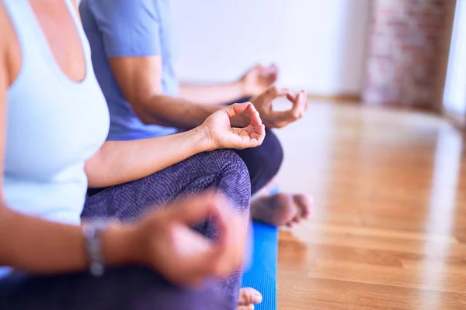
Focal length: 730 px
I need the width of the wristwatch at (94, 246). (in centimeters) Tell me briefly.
The wristwatch at (94, 246) is approximately 1.9 centimeters in width.
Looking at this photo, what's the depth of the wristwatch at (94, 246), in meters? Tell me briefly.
The estimated depth of the wristwatch at (94, 246) from the camera is 0.855 meters.
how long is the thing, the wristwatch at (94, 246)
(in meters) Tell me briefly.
Along its longest axis, the wristwatch at (94, 246) measures 0.065 meters.
